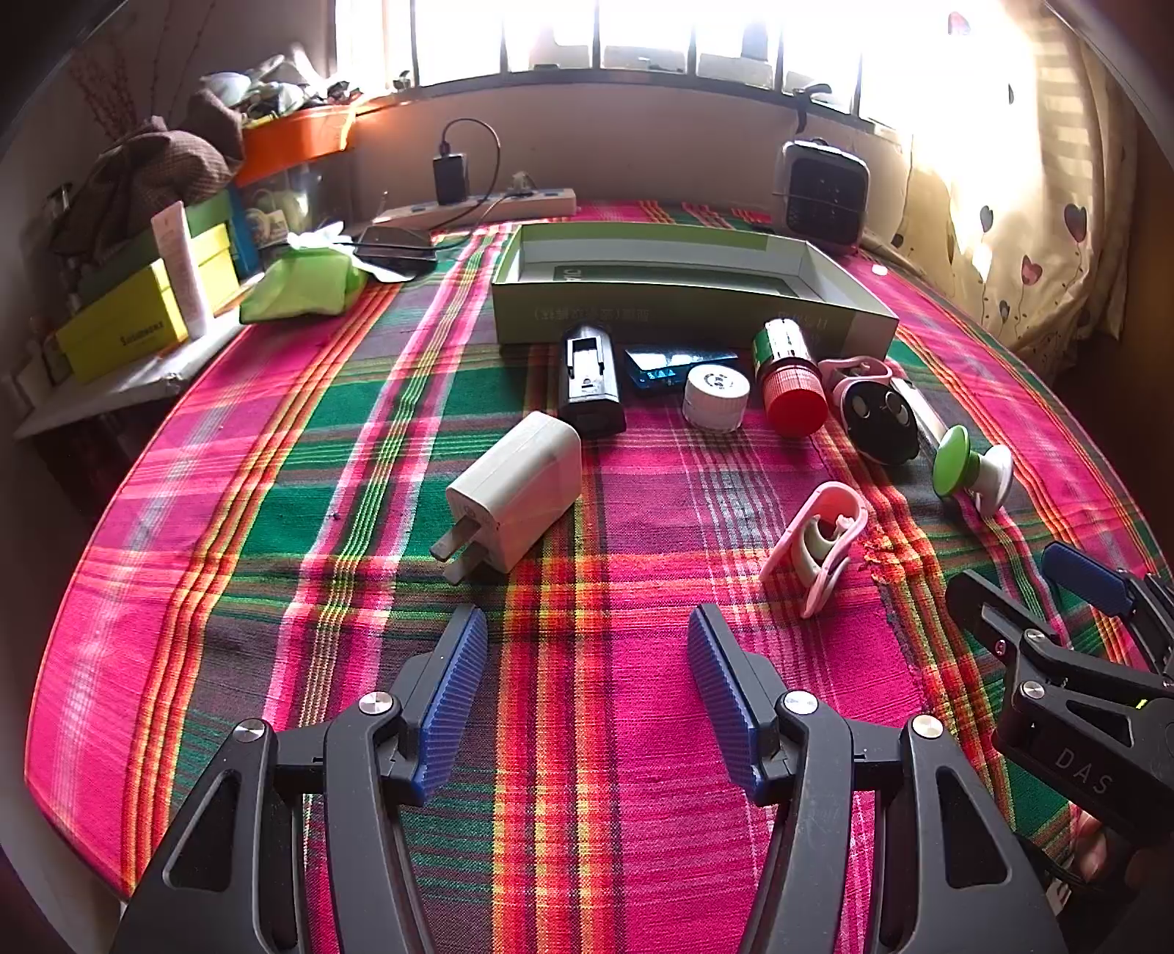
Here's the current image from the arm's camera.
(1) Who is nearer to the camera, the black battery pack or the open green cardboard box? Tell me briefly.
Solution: Pretty sure it's the black battery pack.
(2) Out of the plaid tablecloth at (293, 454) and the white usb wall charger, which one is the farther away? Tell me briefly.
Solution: That's the plaid tablecloth.
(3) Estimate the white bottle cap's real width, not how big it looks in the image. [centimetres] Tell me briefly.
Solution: I'd say 2.7 centimeters.
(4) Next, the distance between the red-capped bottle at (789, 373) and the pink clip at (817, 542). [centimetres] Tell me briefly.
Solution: 8.0 centimeters or so.
